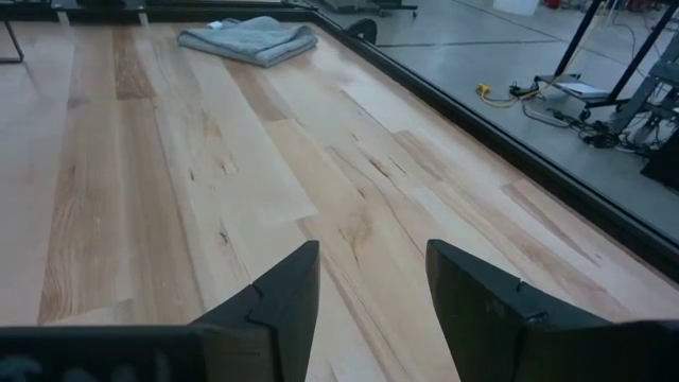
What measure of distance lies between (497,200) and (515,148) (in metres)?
0.090

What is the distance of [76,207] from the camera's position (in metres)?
0.245

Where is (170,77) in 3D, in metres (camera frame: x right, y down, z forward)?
(-0.212, -0.143, 0.424)

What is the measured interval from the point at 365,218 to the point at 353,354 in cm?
11.1

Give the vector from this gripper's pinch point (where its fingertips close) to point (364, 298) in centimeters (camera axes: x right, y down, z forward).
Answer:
(0.4, 4.9, 10.9)

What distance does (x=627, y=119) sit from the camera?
245.7 cm

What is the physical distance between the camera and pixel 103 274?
20.7 cm

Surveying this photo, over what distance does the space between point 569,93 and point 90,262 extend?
3.404 m

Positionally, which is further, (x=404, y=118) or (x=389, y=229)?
(x=404, y=118)

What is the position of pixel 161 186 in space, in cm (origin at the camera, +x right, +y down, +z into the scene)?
(-14.4, -0.5, 27.4)

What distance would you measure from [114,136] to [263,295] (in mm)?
325

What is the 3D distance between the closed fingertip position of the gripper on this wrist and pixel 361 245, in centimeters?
14.4

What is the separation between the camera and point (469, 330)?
0.078 m

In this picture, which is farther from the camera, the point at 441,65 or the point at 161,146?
the point at 441,65

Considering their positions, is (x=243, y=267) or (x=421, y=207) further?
(x=421, y=207)

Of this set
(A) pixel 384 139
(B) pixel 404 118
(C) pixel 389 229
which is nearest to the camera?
(C) pixel 389 229

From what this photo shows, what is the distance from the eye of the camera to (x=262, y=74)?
46.6cm

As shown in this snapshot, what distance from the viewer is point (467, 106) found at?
1.410 ft

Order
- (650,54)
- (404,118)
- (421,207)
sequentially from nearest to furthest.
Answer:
(421,207)
(404,118)
(650,54)

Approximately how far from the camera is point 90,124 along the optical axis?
1.073 feet

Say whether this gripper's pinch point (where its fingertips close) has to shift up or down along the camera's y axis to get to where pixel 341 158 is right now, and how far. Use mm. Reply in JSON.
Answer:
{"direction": "up", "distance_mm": 52}

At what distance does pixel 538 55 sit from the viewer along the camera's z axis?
3795 millimetres

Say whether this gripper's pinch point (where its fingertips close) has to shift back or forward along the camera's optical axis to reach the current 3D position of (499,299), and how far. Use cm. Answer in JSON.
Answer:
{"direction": "back", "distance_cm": 4.4}

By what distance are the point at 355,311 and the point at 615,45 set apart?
5.324 meters

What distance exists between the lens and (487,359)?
2.79 inches

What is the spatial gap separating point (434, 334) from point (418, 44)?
149.88 inches

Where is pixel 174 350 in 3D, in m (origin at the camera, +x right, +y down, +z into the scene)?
(-0.017, 0.016, 0.035)
